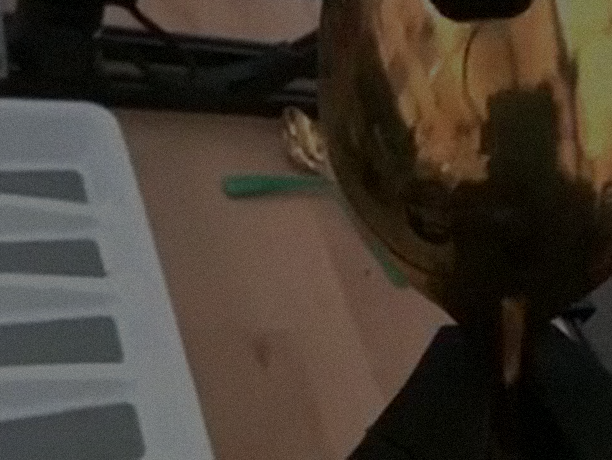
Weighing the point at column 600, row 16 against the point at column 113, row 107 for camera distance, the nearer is the point at column 600, row 16.
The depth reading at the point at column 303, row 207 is 0.643 m.
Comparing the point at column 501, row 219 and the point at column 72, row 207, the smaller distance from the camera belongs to the point at column 501, row 219.
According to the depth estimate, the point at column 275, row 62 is 0.672 m from the camera.
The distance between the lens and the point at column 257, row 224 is 0.615 m.
